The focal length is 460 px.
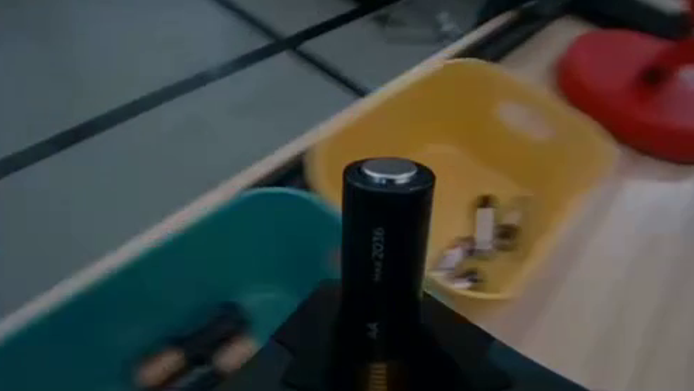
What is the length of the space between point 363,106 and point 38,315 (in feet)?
0.533

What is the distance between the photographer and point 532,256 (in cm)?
20.8

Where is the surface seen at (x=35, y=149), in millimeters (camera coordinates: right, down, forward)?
(-895, -132, 1262)

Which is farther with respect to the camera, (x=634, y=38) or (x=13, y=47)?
(x=13, y=47)

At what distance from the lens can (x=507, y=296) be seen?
16.9cm

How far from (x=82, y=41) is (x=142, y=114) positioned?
0.473 m

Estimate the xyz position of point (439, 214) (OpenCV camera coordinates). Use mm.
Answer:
(52, 11, 262)

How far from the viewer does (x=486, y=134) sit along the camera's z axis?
28.5 cm

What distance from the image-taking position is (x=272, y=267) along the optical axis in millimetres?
197

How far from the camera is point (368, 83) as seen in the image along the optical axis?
5.818ft

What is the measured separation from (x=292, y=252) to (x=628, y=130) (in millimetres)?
288

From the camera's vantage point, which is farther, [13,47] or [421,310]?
[13,47]

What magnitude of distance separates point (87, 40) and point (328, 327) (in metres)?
1.924

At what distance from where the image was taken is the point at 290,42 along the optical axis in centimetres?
187.3

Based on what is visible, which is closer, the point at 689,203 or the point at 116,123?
the point at 689,203

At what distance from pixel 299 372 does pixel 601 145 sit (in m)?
0.236

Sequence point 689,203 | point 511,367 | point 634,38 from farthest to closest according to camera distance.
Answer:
1. point 634,38
2. point 689,203
3. point 511,367

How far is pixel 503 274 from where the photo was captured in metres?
0.234

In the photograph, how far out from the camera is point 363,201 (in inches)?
2.88

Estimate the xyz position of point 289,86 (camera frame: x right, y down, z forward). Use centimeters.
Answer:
(-21.3, -39.6, 167.7)

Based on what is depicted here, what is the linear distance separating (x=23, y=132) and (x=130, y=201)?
1.415 feet

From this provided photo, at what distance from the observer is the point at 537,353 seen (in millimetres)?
221

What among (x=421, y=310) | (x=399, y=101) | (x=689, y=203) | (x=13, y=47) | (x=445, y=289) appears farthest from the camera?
(x=13, y=47)
